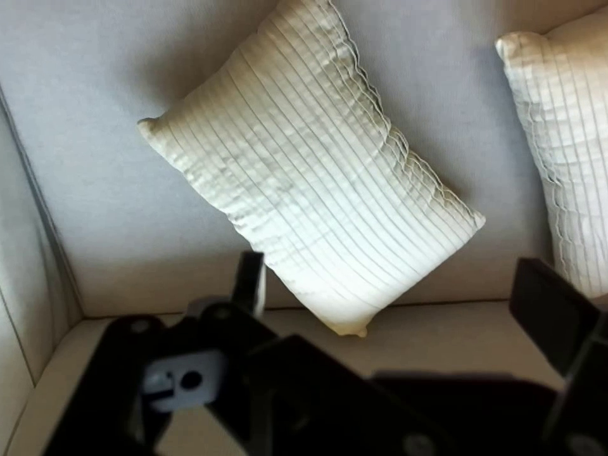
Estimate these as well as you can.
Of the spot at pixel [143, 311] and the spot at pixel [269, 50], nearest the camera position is the spot at pixel [269, 50].
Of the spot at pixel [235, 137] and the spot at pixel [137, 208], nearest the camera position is the spot at pixel [235, 137].
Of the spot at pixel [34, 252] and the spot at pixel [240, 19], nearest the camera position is the spot at pixel [240, 19].
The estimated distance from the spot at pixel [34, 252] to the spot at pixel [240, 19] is 46 cm.
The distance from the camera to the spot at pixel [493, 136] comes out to 66 cm.
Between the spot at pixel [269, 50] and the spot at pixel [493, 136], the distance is 34 cm.
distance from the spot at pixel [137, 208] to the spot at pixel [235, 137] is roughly 25 cm
